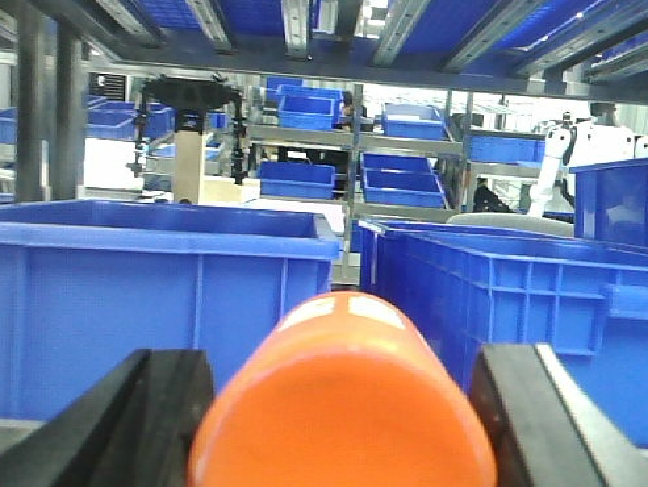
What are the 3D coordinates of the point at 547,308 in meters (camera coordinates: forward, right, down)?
(0.541, 0.186, 0.054)

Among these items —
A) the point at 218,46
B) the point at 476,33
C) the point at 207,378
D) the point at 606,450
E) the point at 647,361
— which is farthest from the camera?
the point at 218,46

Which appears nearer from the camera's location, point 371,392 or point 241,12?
point 371,392

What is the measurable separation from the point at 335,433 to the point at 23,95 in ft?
3.549

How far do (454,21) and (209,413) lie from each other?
1.038 metres

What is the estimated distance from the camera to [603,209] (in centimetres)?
109.5

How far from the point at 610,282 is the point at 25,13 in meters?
0.900

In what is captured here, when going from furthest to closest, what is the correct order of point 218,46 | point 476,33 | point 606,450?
point 218,46 > point 476,33 > point 606,450

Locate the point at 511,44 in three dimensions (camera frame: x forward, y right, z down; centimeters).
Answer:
(117.7, 34.8, -36.8)

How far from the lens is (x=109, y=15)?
3.506ft

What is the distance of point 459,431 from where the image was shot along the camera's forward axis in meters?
0.086

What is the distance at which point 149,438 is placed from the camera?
0.303 ft

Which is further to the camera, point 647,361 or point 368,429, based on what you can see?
point 647,361

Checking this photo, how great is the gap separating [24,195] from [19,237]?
2.151 ft

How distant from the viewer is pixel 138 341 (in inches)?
20.48

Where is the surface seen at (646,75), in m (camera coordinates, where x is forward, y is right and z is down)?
(1.272, 0.641, -0.334)

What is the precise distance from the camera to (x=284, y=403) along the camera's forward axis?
8.7cm

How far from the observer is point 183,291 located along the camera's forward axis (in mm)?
517

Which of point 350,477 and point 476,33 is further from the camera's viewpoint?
point 476,33

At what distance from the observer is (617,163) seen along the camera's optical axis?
1030 mm

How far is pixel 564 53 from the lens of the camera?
1.067m

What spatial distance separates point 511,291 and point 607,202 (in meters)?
0.644

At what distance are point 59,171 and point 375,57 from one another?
600 millimetres
